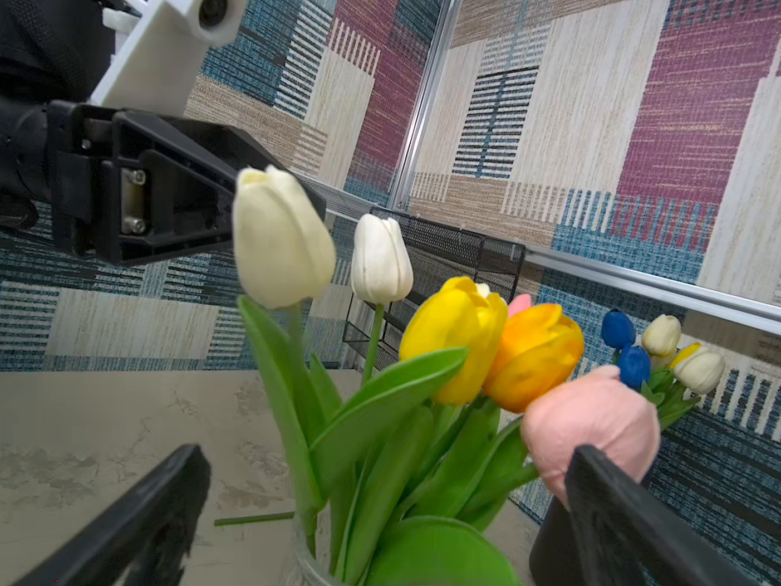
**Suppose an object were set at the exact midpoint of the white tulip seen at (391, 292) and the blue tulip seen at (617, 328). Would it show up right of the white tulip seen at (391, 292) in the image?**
Yes.

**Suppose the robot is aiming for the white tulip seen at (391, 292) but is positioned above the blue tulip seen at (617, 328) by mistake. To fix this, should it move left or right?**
Left.

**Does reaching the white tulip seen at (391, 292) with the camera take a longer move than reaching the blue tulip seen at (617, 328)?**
No.

